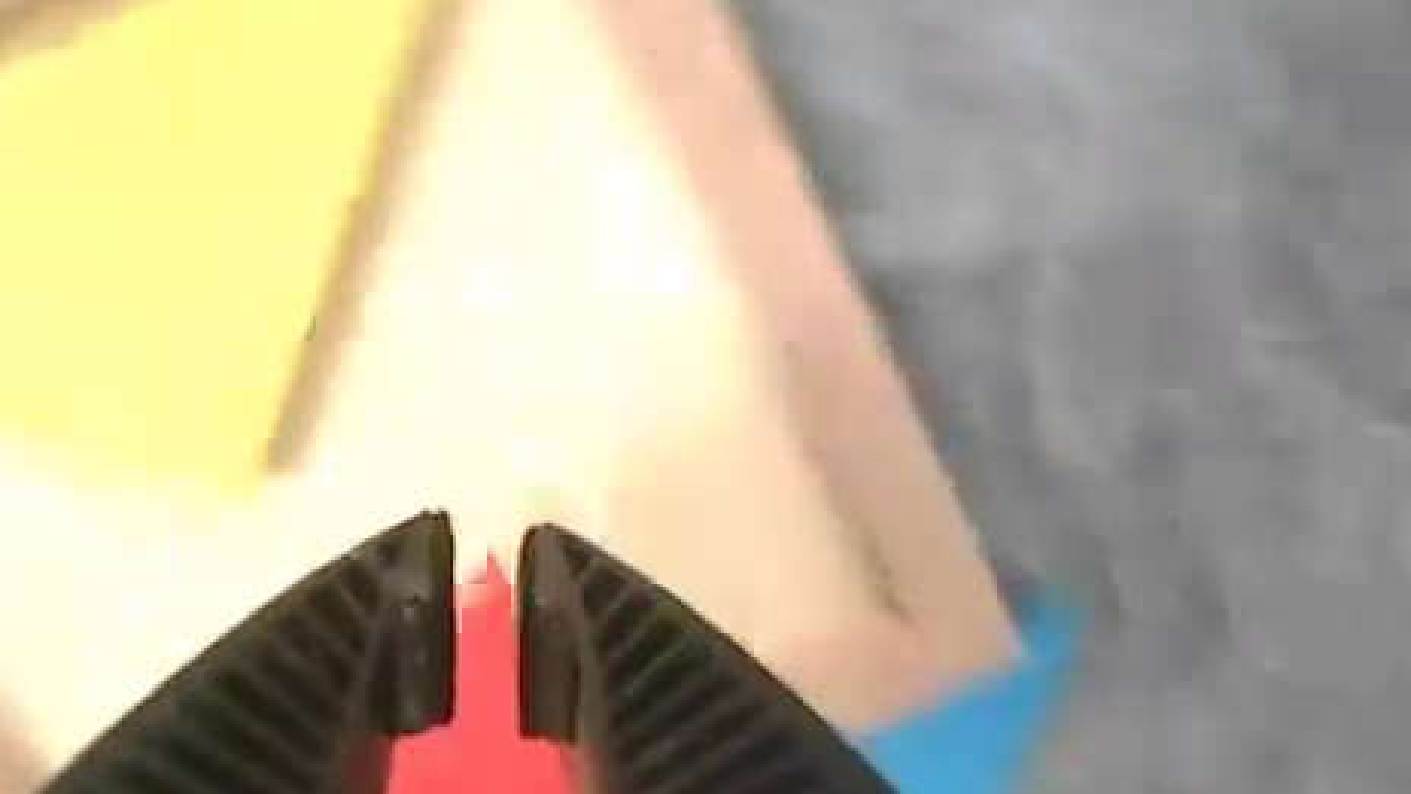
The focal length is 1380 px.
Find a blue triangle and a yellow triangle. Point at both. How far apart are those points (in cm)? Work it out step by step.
Blue triangle: at (974, 737), depth ≈ 16.4 cm
Yellow triangle: at (89, 250), depth ≈ 13.6 cm
Difference across the image ≈ 11.1 cm
Depth difference = 16.4 - 13.6 = 2.8 cm
Distance = sqrt(difference across the image^2 + depth difference^2) = sqrt(11.1^2 + 2.8^2) = 11.4 cm
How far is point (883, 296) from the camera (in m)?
0.15
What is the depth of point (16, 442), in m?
0.15
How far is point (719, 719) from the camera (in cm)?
10.0
